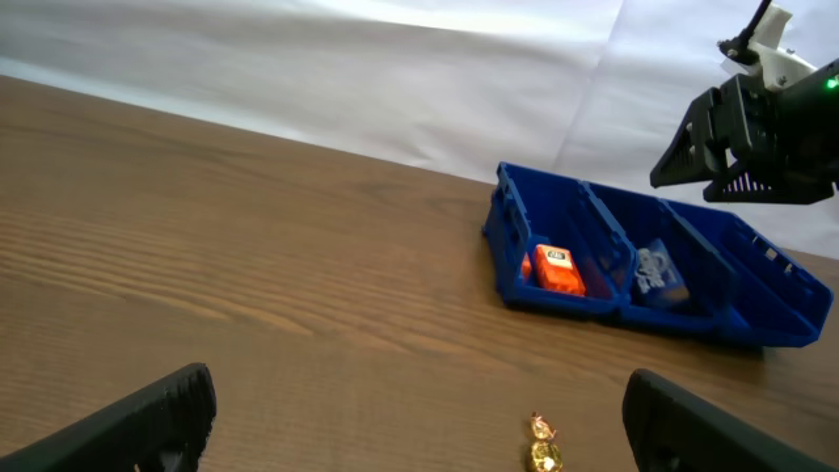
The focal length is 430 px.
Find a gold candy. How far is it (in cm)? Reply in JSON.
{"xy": [543, 452], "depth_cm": 26.6}
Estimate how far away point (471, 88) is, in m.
0.549
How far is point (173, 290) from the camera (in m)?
0.326
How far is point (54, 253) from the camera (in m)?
0.330
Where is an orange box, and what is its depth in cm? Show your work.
Position in the image: (557, 274)
Endpoints: (535, 265), (579, 273)
Apparent size = √((579 − 535)² + (273 − 265)²) = 45 px
True size ≈ 4.2 cm
Distance = focal length × true size ÷ apparent size = 430 × 4.2 ÷ 45 = 40.1 cm
